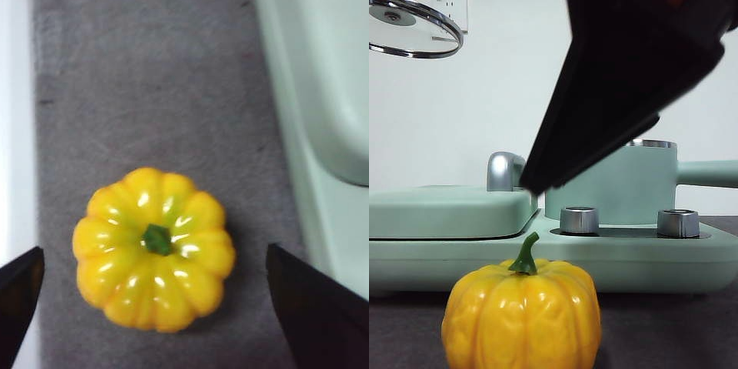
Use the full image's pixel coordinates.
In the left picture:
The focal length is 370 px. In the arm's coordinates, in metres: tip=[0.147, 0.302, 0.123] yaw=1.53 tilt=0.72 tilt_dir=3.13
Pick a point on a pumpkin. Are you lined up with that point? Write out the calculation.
Pumpkin: pixel (154, 248)
Spot straight below the gripper: (158, 266)
Offset right in the image: about -0.002 m
Offset up in the image: about 0.007 m
Image right, in the arm's axes = (cos(yaw), sin(yaw)) = (cos(1.53), sin(1.53)) = (0.041, 0.999)
Image up, in the arm's axes = (-sin(yaw), cos(yaw)) = (-0.999, 0.041)
Move = offset right * image right + offset up * image up = -0.002 * (0.041, 0.999) + 0.007 * (-0.999, 0.041) = (-0.007, -0.002) m
Goal = tip + move = (0.147, 0.302) + (-0.007, -0.002) = (0.140, 0.300) m
Distance to move = sqrt((-0.007)^2 + (-0.002)^2) = 0.007 m
Lined up (within 0.02 m)? 0.007 < 0.02, so yes
